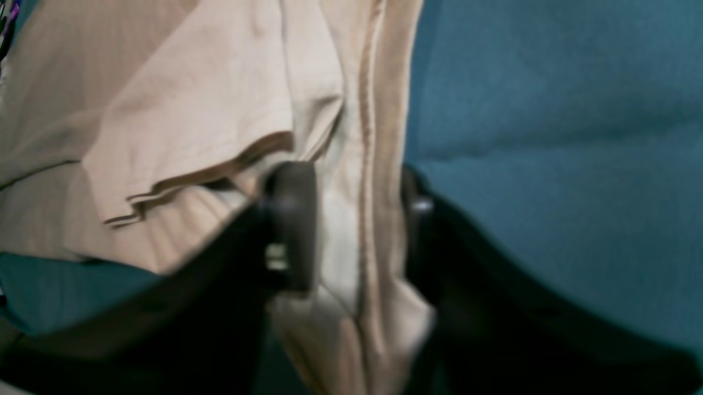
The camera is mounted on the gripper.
Prompt: Depth to the surface at <607, 342>, please. Roughly is fine. Reply in plain English.
Response: 0.05 m, roughly.

Prompt: Along the viewing direction, how far away is the surface at <562, 309>? Roughly is fine. Reply in plain English.
Response: It's 0.06 m away.

Prompt: What's the distance from my viewpoint to the surface at <153, 298>? Roughly is fine. Reply in plain English.
Response: Somewhere near 0.06 m.

Prompt: From the surface at <153, 298>, how far is the surface at <607, 342>? Roughly is fine. Reply in plain English.
Response: Approximately 0.08 m.

